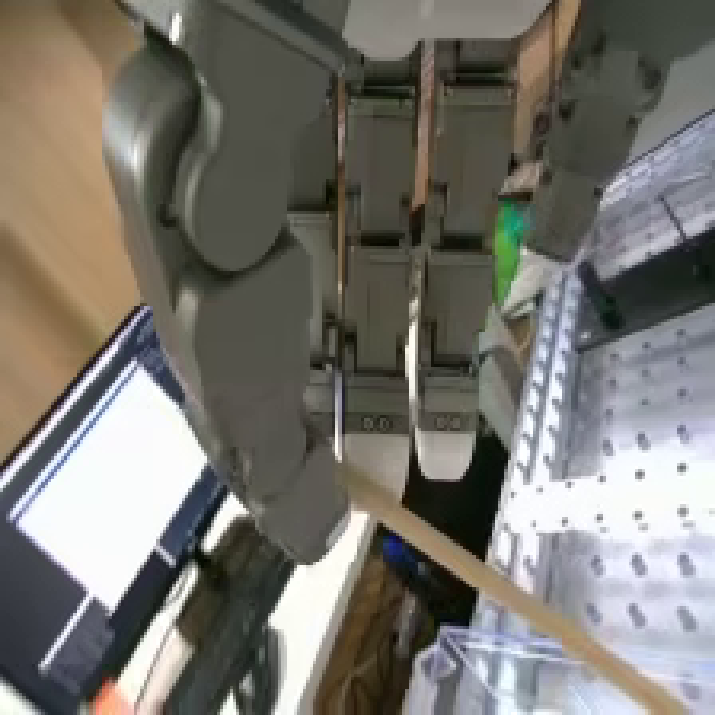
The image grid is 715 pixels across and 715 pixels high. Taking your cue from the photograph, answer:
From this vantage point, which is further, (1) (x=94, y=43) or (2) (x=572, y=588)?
(1) (x=94, y=43)

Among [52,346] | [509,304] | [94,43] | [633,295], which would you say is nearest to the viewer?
[633,295]

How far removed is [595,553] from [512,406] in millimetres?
905

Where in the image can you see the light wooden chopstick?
(518, 604)

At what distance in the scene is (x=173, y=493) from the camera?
841 millimetres

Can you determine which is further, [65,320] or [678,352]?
[65,320]

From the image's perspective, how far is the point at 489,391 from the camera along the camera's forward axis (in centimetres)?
119.1

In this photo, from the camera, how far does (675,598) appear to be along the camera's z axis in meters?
0.242

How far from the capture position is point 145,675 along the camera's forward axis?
884mm

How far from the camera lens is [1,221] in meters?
2.074

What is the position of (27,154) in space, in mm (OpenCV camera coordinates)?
(-1677, -760, 2172)

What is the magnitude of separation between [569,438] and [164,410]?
757 mm

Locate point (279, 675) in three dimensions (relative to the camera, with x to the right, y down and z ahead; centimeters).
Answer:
(-10.9, 31.6, 57.1)

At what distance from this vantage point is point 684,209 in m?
0.412

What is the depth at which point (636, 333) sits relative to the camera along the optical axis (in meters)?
0.371

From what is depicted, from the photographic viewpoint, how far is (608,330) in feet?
1.287

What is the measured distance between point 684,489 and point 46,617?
88.9 cm

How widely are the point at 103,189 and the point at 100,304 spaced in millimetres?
491
